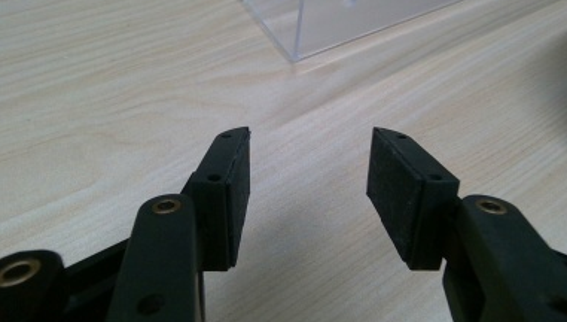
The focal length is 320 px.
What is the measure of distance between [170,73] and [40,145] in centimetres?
7.7

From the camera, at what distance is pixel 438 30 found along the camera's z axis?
22.5 cm

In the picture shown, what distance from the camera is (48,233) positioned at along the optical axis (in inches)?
5.72

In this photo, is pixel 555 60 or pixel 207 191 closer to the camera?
pixel 207 191

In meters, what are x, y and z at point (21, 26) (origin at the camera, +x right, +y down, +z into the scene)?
(-0.167, -0.086, 0.205)

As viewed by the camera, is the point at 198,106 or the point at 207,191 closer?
the point at 207,191

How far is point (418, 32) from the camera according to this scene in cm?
22.3

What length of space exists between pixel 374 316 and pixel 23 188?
6.73 inches

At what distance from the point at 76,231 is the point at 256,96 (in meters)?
0.113

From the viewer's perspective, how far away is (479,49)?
0.714ft

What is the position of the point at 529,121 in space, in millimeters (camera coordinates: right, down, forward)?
(148, -24, 190)

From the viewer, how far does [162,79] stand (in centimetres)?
19.0

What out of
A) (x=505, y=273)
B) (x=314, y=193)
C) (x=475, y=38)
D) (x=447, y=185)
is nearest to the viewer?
(x=505, y=273)

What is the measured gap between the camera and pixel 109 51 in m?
0.199

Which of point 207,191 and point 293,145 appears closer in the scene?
point 207,191

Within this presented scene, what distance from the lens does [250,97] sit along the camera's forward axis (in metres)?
0.188

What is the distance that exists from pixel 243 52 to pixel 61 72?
10.7 cm

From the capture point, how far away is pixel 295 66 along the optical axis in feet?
0.662

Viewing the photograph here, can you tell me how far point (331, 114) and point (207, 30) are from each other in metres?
0.102

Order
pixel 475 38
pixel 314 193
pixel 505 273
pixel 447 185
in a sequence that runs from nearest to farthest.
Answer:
1. pixel 505 273
2. pixel 447 185
3. pixel 314 193
4. pixel 475 38

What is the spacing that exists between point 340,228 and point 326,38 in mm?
126

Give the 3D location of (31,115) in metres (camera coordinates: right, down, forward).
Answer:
(-0.135, -0.024, 0.173)

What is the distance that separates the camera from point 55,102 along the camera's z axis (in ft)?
0.584
